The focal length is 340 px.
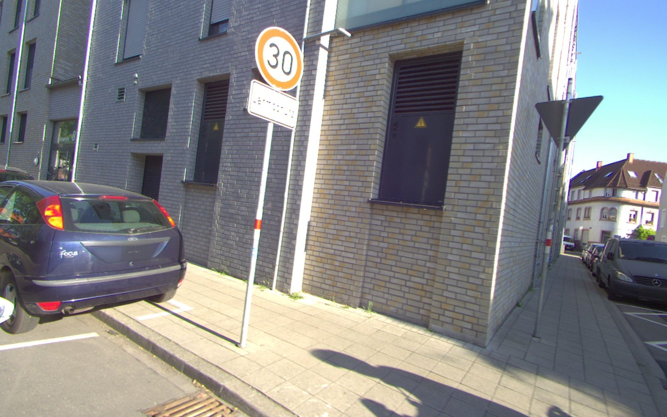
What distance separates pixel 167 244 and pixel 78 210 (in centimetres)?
93

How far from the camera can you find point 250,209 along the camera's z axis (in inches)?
253

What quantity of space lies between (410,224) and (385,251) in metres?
0.56

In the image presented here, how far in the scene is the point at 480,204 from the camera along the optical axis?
4.49 metres

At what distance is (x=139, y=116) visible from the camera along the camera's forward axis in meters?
9.10

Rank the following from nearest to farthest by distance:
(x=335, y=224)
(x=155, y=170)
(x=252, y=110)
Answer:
(x=252, y=110)
(x=335, y=224)
(x=155, y=170)

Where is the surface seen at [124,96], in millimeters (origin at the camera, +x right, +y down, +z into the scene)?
(-5731, -3181, 9331)

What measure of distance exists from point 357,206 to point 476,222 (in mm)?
1811

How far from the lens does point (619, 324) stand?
678cm

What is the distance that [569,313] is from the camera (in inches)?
278

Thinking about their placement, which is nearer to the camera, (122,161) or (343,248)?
(343,248)

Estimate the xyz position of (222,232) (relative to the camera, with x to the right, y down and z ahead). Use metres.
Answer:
(-2.22, 0.28, 6.79)

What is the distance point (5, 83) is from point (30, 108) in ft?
14.8

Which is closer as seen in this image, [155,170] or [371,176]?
[371,176]

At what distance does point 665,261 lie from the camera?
983 centimetres

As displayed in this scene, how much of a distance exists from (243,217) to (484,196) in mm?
4239

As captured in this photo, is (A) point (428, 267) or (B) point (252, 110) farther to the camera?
(A) point (428, 267)

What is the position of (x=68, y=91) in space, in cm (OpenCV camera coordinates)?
(-921, -420, 1183)

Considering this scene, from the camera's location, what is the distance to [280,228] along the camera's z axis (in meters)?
5.99

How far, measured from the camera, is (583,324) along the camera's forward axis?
247 inches

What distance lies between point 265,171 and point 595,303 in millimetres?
8706

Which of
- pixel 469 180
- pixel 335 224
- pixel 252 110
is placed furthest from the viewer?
pixel 335 224

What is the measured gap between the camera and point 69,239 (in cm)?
329
